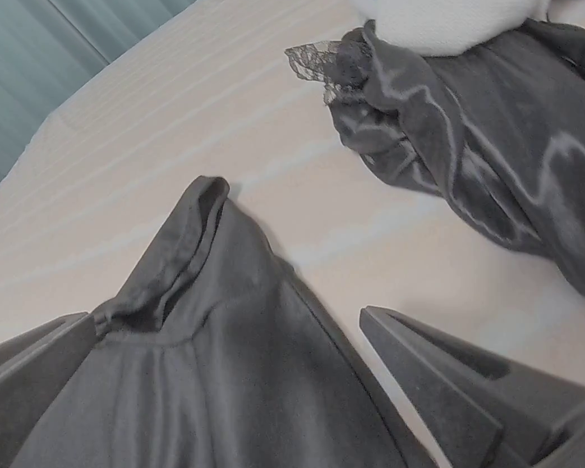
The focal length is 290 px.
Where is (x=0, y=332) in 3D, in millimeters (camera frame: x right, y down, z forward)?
(-371, 159, 264)

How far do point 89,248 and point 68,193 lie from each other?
0.605 feet

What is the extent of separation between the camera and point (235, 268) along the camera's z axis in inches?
6.34

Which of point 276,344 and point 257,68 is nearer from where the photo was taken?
point 276,344

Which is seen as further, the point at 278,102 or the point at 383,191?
the point at 278,102

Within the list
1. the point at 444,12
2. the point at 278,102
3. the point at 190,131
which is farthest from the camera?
the point at 190,131

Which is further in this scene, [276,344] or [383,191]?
[383,191]

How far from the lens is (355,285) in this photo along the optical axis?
15.7cm

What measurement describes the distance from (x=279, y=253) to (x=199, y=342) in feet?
0.229

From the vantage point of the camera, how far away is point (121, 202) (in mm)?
286

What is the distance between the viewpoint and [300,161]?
211 millimetres

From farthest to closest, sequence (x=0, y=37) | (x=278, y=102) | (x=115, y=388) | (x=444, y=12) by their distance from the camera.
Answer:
(x=0, y=37) → (x=278, y=102) → (x=115, y=388) → (x=444, y=12)

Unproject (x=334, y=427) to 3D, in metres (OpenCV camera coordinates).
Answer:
(0.021, 0.083, 0.121)

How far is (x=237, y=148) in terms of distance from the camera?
0.812 ft

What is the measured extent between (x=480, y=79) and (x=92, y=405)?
1.030 feet

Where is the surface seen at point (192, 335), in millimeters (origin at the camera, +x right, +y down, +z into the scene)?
(-56, 61, 164)

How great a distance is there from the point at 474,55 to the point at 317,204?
0.425 feet

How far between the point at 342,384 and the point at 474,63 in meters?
0.174

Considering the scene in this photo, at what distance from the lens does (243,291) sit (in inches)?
5.93

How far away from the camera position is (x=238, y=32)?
0.397 metres

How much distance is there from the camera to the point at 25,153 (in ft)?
2.615

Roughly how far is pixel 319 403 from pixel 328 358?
2.0 cm

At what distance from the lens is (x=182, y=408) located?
0.487ft
